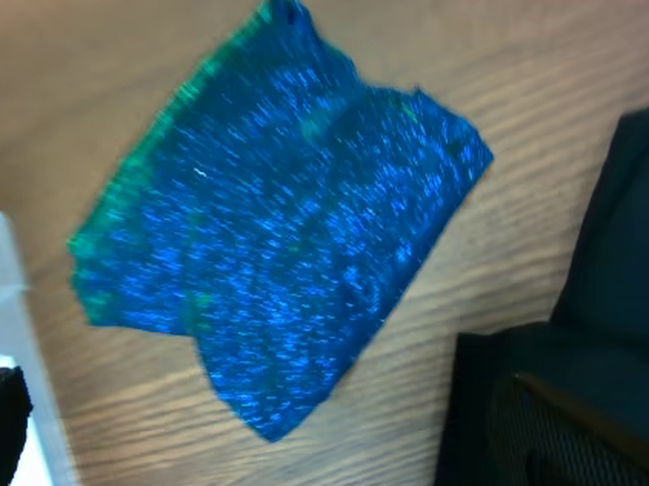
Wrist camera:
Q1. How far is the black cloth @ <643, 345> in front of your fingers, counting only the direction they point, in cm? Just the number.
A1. 14.3

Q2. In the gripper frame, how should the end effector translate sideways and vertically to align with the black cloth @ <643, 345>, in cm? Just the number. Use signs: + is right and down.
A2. 20.7, 10.5

